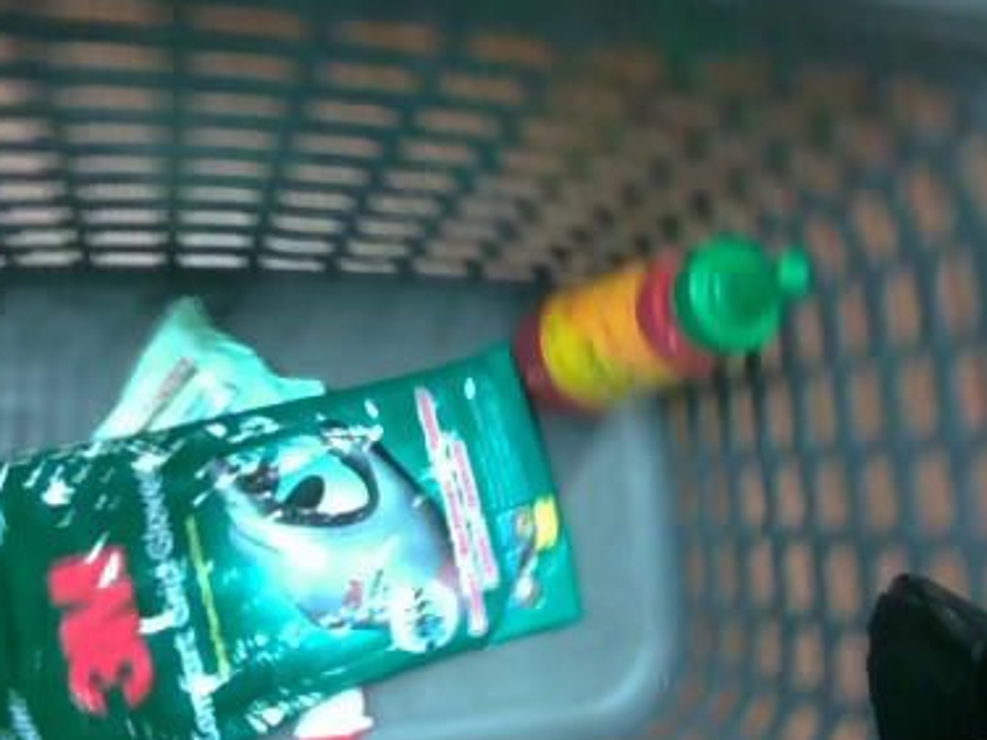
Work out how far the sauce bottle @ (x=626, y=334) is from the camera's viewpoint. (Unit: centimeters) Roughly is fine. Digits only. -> 35
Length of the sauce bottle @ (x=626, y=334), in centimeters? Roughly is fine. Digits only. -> 14
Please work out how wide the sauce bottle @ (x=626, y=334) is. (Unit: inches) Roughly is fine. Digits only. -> 2
